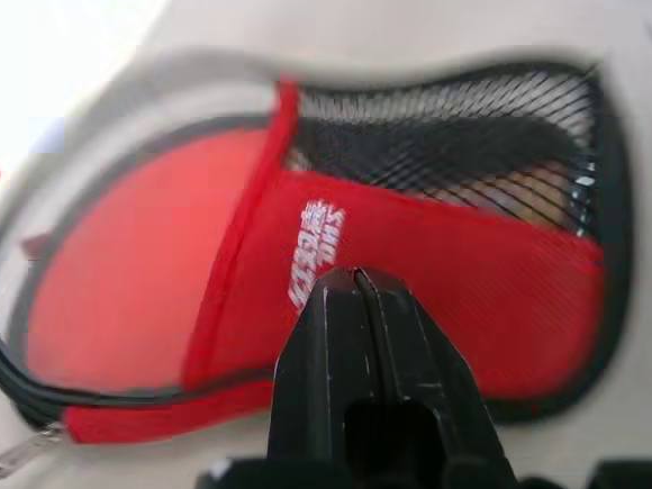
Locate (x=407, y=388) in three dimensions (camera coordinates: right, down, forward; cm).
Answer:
(1.1, 2.0, 6.1)

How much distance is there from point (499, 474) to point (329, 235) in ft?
0.24

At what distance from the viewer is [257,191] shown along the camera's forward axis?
13.4 cm

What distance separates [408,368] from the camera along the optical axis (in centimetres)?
6.3

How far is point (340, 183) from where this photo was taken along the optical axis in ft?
0.42

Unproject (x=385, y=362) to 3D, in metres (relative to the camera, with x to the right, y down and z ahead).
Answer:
(0.008, 0.017, 0.064)

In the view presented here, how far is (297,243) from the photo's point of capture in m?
0.12

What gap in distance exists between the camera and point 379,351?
6.5 centimetres

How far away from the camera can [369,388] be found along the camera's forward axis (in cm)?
6.0

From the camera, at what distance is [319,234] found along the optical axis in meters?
0.12

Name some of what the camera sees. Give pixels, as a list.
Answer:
- table tennis paddle (125, 289)

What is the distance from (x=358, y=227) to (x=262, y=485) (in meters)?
0.08

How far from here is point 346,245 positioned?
117 millimetres

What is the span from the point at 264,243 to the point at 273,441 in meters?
0.07
